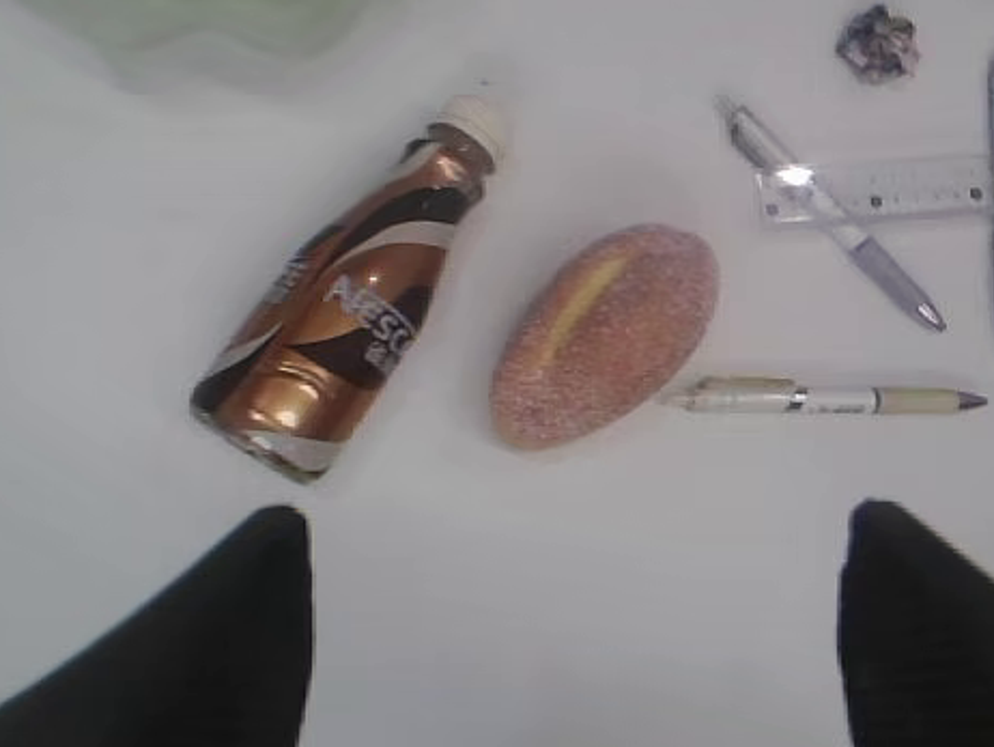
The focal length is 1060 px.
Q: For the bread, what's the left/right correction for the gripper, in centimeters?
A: right: 2.0 cm
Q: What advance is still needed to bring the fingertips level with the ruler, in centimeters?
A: 37.8 cm
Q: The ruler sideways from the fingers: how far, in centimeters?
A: right: 16.4 cm
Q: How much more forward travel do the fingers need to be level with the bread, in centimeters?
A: 26.8 cm
